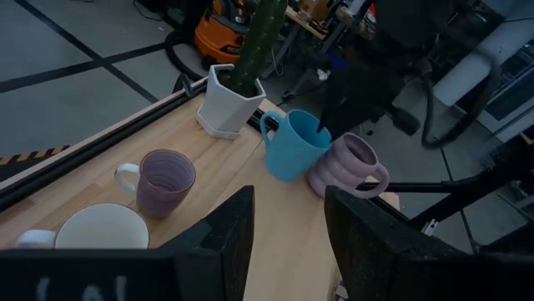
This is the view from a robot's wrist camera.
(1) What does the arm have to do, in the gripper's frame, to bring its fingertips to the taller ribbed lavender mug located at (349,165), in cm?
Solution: 11.8 cm right, 11.3 cm down, 30.6 cm forward
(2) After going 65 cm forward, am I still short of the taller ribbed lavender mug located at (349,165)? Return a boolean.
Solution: False
